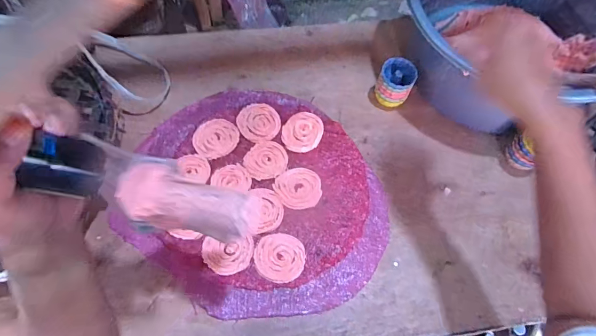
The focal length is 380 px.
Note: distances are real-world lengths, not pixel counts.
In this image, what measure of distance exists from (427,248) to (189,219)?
42.3 cm

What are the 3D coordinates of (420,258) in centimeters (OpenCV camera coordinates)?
(19.7, 14.7, 59.6)

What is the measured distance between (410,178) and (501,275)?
8.24 inches

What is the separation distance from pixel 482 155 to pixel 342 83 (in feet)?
0.963

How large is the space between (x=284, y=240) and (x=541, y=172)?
1.166 feet

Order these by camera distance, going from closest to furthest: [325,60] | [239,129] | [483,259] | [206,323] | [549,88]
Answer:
[549,88], [206,323], [483,259], [239,129], [325,60]

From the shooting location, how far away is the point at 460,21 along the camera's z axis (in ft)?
2.778

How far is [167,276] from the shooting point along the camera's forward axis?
562 mm

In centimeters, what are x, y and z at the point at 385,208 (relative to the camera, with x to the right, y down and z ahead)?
(14.7, 6.9, 62.8)

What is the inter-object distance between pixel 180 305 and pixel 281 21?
0.665 m

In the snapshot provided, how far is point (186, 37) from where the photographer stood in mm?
792

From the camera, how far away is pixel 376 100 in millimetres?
722

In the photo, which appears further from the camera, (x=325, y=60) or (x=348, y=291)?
(x=325, y=60)

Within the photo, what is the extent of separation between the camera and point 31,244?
248 millimetres

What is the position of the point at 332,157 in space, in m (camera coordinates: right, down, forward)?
(0.060, -0.018, 0.661)

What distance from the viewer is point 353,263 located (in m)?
0.579

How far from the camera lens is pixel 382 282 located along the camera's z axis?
57.3 centimetres

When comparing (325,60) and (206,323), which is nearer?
(206,323)

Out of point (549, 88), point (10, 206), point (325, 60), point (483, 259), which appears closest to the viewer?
point (10, 206)

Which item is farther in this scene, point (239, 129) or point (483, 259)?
point (239, 129)

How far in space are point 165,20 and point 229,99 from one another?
217 millimetres

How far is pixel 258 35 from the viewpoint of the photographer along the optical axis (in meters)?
0.795

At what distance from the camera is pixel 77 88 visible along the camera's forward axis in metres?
0.657
